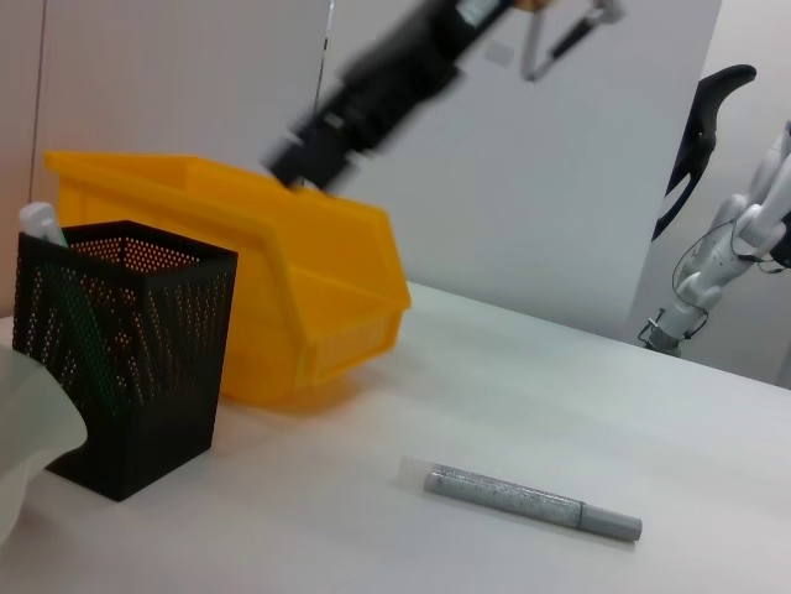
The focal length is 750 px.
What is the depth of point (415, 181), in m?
0.86
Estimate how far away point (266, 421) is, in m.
0.45
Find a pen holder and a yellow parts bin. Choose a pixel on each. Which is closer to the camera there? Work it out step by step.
Pen holder: at (121, 312), depth ~ 32.5 cm
Yellow parts bin: at (323, 293), depth ~ 55.9 cm
Depths: 32.5 < 55.9
Closer to the camera: pen holder
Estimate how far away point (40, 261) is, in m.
0.34
